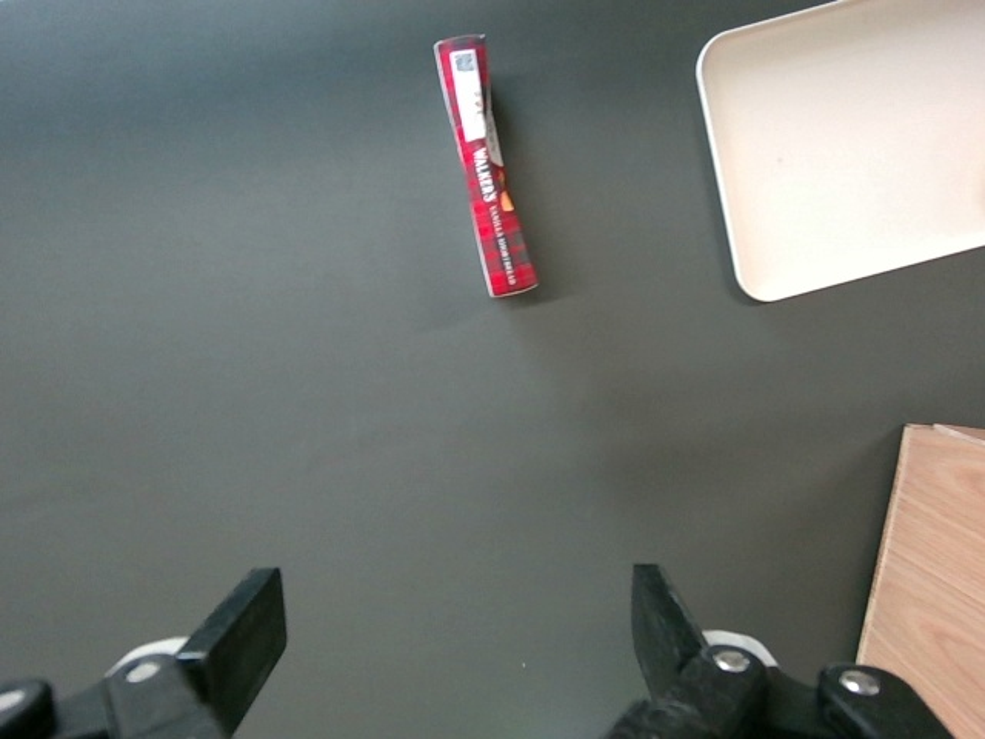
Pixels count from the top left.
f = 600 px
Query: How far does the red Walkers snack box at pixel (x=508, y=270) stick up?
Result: 10.1 cm
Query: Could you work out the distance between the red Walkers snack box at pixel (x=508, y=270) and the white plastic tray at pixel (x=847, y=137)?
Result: 37.5 cm
